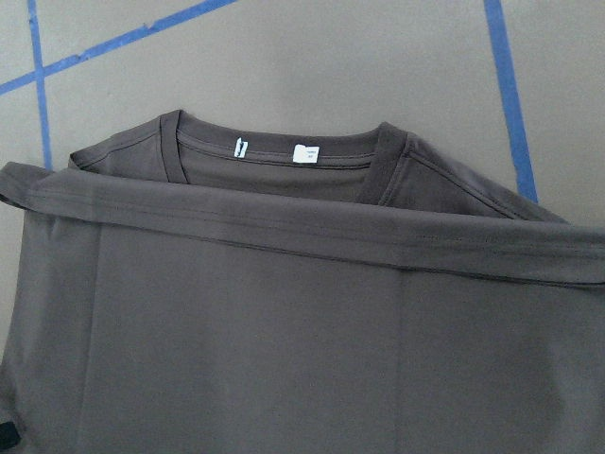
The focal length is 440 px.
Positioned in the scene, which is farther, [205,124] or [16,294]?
[16,294]

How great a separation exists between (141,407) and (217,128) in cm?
23.3

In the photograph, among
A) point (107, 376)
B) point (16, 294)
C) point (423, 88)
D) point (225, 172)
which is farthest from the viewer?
point (16, 294)

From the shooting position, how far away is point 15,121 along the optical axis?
422mm

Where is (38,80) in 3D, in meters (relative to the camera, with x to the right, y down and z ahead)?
(-0.252, -0.137, 0.413)

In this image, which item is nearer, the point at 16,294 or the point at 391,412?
the point at 391,412

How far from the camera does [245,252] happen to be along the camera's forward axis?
33.3 centimetres

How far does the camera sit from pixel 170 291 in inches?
13.91

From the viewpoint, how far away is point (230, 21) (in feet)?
1.131

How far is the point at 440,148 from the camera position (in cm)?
28.8

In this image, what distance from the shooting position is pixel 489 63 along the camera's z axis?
0.279 m

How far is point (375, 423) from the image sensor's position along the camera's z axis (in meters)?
0.297

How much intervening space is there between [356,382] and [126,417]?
196 millimetres

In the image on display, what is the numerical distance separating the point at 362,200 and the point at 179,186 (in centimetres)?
14.8

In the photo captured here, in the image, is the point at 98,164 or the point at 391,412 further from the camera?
the point at 98,164

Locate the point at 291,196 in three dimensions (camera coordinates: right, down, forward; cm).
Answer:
(-0.9, -2.2, 32.2)

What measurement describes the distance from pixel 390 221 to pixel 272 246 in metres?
0.089

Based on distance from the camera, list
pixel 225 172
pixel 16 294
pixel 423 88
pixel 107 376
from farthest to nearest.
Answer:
pixel 16 294 → pixel 107 376 → pixel 225 172 → pixel 423 88

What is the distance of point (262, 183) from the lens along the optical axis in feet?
1.086

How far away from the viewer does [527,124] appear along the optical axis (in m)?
0.270

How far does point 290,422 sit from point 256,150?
0.200 m

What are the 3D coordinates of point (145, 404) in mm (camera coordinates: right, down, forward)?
(-128, 145, 354)

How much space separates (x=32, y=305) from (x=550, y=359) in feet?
1.378
